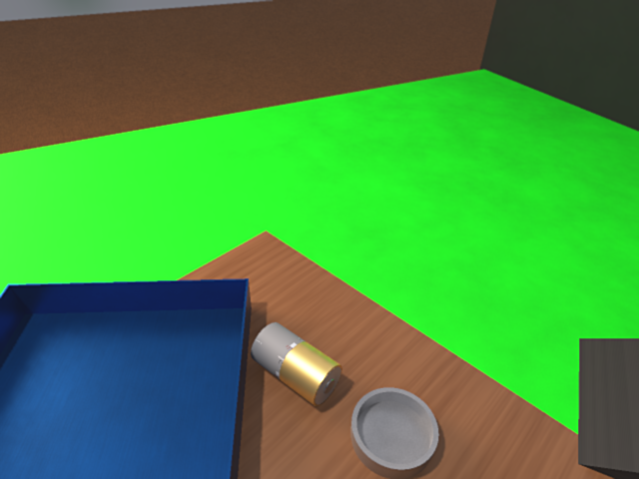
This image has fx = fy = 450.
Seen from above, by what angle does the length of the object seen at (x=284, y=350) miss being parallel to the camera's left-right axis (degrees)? 39
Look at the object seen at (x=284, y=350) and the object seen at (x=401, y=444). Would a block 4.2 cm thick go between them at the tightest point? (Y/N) N.
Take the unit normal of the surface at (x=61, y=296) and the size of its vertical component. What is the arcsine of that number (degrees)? 0
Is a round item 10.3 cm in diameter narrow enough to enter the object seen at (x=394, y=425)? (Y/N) N.
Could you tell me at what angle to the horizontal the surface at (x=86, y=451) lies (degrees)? 0
